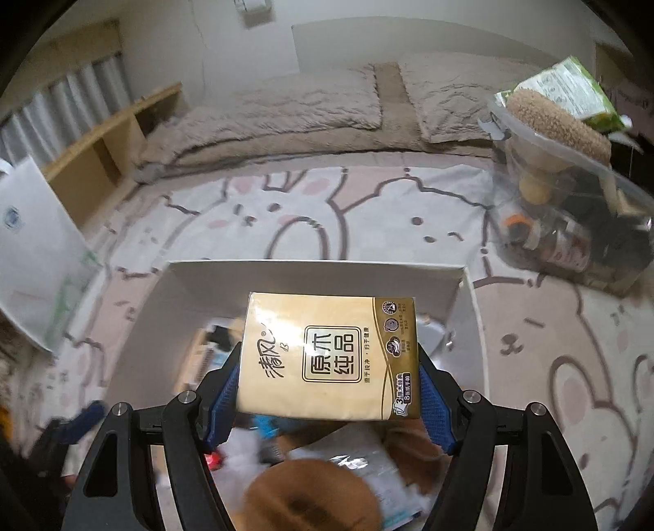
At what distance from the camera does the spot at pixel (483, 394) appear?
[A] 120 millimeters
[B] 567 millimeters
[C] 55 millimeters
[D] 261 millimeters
[A]
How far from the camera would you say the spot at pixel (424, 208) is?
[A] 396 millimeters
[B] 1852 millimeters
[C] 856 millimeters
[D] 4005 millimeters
[A]
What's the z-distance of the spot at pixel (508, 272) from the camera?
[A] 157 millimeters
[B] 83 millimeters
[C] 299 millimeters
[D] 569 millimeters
[C]
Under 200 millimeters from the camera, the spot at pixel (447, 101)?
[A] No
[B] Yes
[A]
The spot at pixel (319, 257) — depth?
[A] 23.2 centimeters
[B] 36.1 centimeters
[B]
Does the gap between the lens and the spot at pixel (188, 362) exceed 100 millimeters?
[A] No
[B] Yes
[B]
